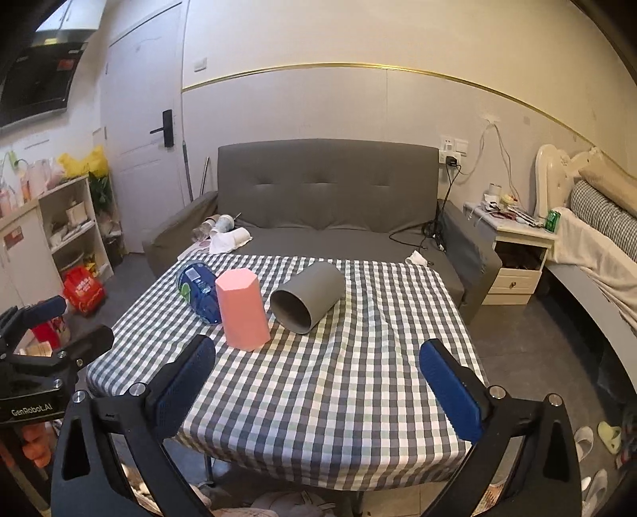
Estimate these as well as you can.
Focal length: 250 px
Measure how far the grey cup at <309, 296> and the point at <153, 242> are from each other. 85.3 cm
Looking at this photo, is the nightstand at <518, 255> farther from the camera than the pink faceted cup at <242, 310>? Yes
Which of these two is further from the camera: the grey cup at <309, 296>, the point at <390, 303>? The point at <390, 303>
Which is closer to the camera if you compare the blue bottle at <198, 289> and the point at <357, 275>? The blue bottle at <198, 289>
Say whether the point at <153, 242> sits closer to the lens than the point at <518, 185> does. Yes
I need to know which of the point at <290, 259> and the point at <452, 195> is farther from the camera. The point at <452, 195>
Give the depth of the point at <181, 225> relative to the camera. 100.4 cm
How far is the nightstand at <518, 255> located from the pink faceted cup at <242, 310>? 145.5 cm
